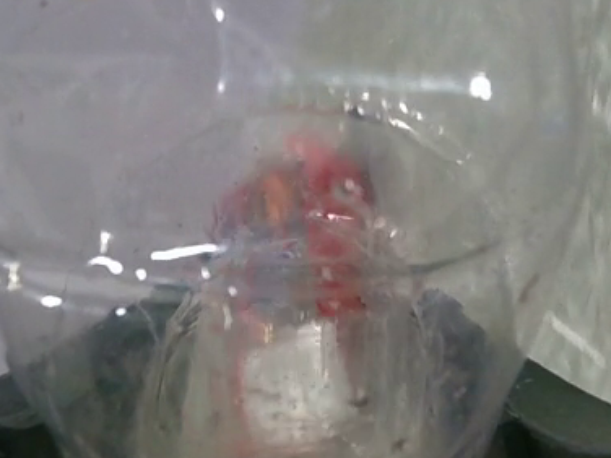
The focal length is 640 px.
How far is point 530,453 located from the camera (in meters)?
0.060

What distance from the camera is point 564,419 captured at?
0.070 metres

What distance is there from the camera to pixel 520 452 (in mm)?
63

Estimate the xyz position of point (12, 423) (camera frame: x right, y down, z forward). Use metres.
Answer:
(-0.031, 0.021, 0.069)

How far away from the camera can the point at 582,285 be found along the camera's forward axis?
28.4 cm

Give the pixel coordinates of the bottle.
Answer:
(304,148)

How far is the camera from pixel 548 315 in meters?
0.297

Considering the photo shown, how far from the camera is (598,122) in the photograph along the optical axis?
0.286 meters

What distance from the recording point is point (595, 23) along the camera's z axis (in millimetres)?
293

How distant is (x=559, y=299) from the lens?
29.3cm
